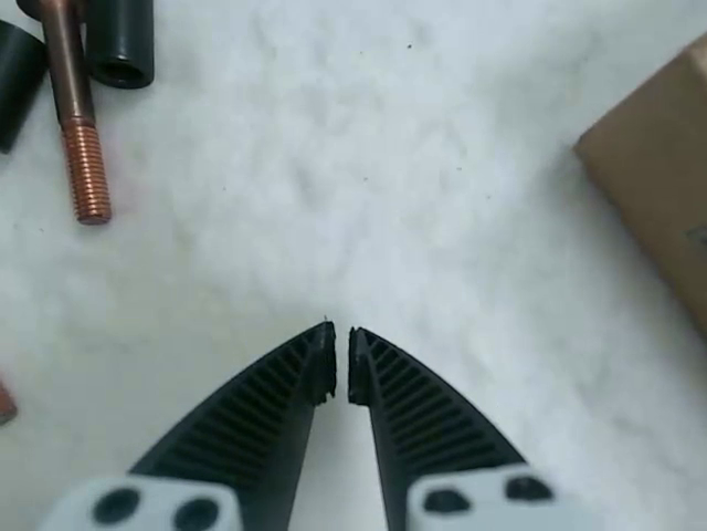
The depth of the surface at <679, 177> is 110 mm.
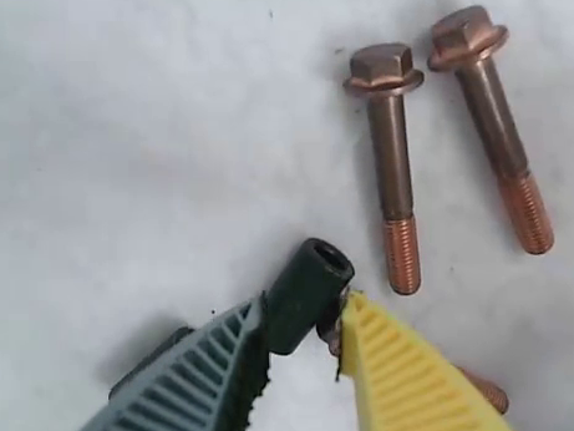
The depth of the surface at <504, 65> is 148 mm.
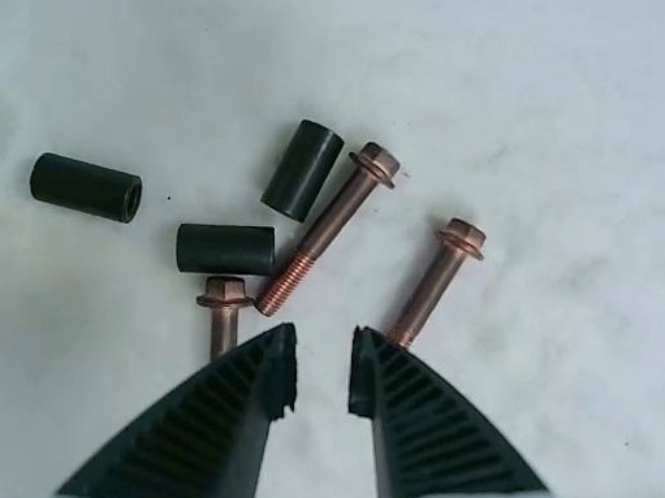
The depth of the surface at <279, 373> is 124 mm.
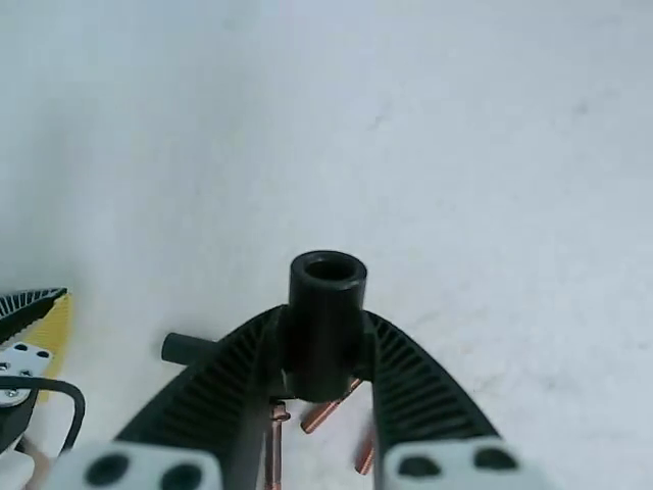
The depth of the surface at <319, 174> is 297 mm.
